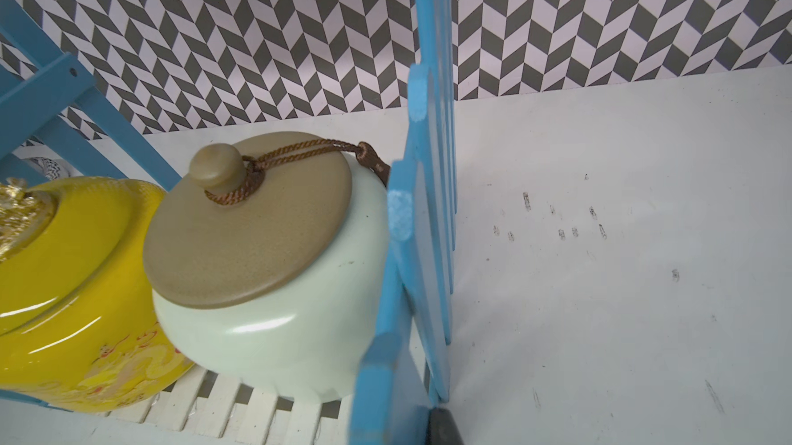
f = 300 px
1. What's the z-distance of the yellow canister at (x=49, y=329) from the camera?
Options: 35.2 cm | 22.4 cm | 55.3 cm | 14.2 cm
14.2 cm
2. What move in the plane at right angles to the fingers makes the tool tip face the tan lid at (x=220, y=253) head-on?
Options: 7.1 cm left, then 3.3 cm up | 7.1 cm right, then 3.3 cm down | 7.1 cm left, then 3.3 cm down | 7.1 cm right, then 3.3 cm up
7.1 cm left, then 3.3 cm up
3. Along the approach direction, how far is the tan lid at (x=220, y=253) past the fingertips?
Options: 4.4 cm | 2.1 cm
4.4 cm
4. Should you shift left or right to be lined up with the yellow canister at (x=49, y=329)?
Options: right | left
left
